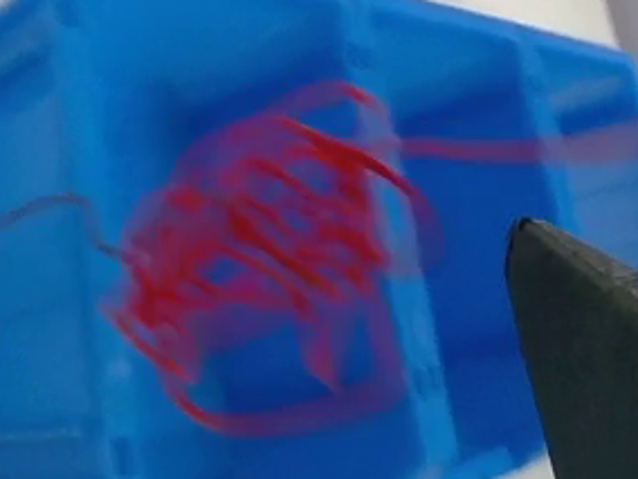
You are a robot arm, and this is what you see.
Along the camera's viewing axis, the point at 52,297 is 28 centimetres out.
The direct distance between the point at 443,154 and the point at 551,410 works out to 39 centimetres.
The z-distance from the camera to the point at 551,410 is 14 centimetres.
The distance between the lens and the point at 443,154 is 52 centimetres.
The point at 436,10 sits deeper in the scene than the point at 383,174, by 6 centimetres.
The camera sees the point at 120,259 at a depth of 27 centimetres.
